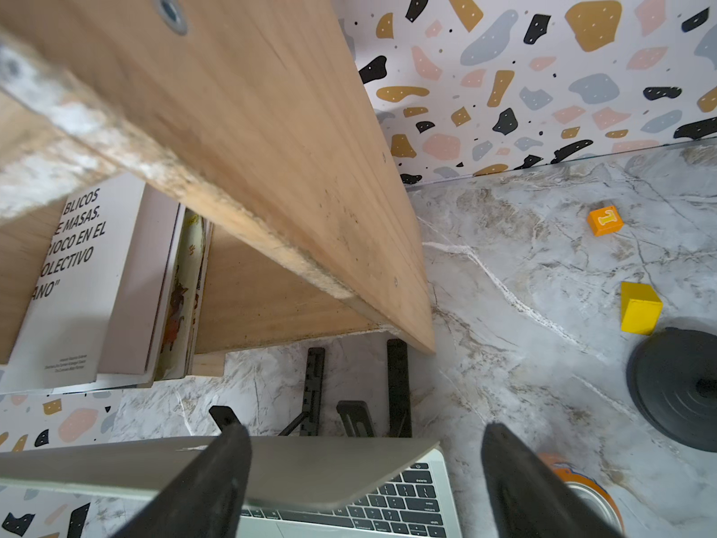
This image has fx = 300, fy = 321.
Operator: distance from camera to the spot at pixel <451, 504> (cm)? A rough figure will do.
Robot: ~28 centimeters
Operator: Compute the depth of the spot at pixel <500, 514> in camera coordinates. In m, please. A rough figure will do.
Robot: ~0.08 meters
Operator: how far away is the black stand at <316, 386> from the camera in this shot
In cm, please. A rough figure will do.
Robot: ~47 centimeters
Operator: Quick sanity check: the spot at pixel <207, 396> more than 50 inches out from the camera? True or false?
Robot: False
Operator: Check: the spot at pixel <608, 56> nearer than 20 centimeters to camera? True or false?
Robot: False
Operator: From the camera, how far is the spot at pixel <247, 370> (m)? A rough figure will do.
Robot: ~0.55 meters
